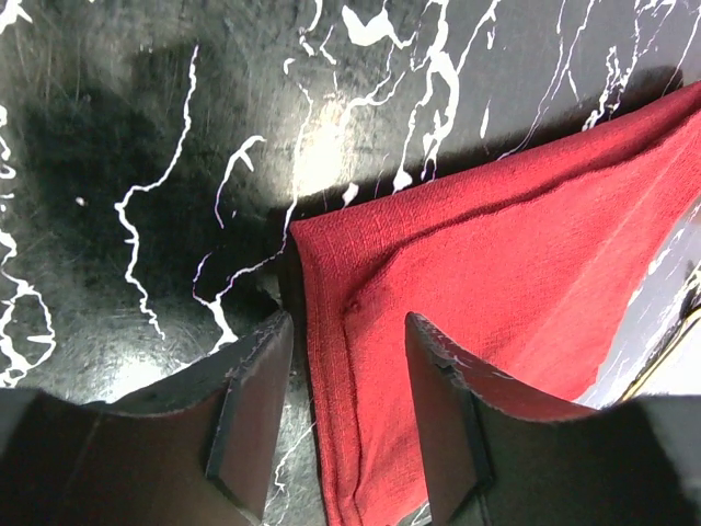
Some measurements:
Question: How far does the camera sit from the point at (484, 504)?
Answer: ~6.7 cm

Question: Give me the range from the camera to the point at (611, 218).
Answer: ~21.9 cm

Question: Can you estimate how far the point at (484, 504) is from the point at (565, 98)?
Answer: ~16.5 cm

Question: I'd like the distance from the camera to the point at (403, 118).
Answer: ~13.6 cm

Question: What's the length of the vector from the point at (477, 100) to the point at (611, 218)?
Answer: ~11.9 cm

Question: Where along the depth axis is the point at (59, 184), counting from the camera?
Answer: ~9.5 cm

